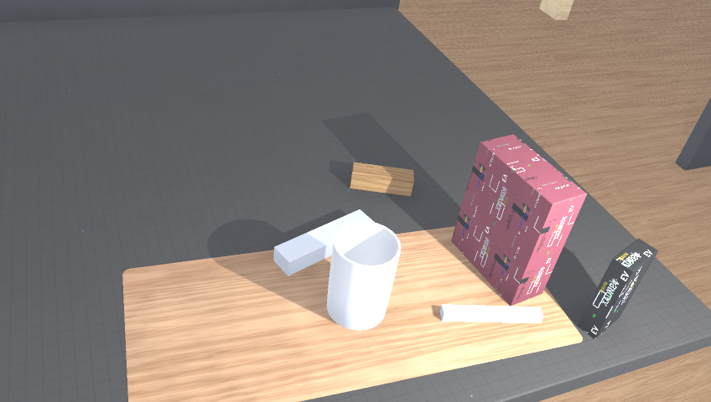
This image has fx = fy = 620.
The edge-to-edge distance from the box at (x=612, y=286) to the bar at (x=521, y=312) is 0.045 metres.
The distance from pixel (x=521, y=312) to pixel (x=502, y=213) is 0.121 metres.
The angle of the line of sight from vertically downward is 51°.
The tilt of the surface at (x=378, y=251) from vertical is 0°.
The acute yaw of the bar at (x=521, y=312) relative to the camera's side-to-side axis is 4°.
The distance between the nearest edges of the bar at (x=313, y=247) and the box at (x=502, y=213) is 0.108 metres.
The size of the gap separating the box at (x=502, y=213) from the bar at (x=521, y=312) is 0.010 metres.
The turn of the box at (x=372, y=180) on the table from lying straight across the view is 3°.
